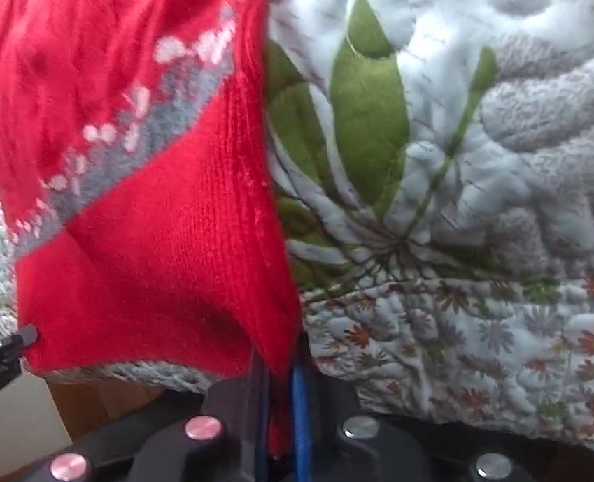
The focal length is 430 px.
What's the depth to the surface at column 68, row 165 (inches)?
7.6 in.
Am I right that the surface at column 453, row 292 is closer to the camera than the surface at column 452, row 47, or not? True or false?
False.
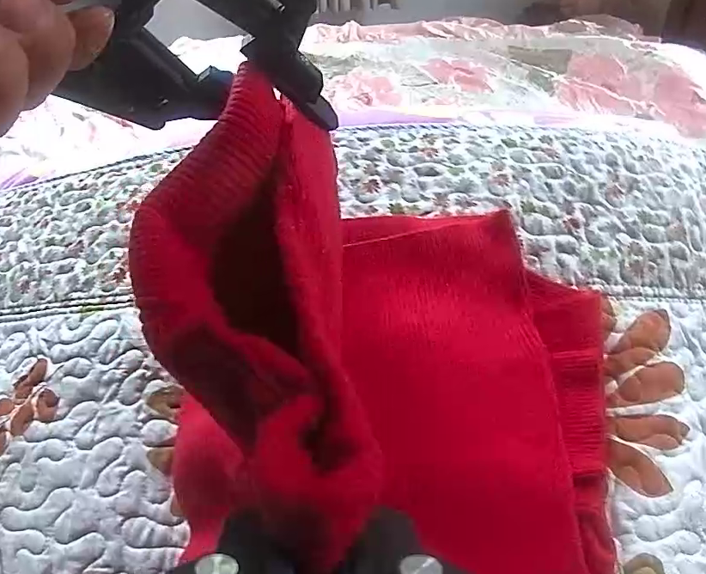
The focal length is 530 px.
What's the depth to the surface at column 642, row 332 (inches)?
12.9 in.
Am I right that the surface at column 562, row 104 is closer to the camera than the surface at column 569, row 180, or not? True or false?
False.
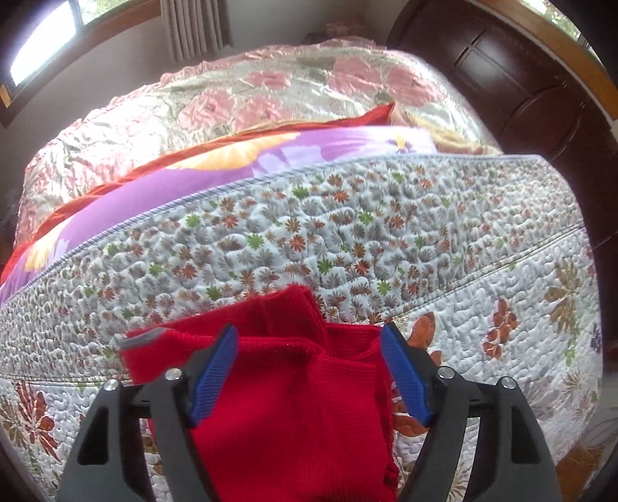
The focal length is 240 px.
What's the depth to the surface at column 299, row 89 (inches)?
23.3 in.
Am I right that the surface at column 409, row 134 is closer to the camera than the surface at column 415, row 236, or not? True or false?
False.
